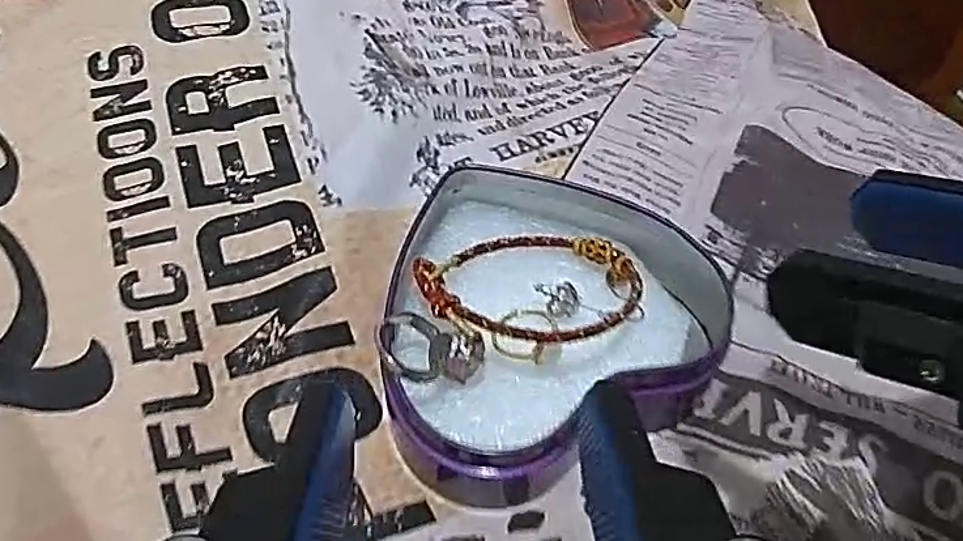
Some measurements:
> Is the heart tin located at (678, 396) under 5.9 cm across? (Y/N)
N.
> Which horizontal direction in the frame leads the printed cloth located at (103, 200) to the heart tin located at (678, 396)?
right
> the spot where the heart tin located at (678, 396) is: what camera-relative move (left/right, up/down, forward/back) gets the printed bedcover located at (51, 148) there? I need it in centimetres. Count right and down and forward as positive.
+21.1, +7.4, -5.3
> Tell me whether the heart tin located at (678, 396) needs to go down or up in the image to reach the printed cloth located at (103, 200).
up
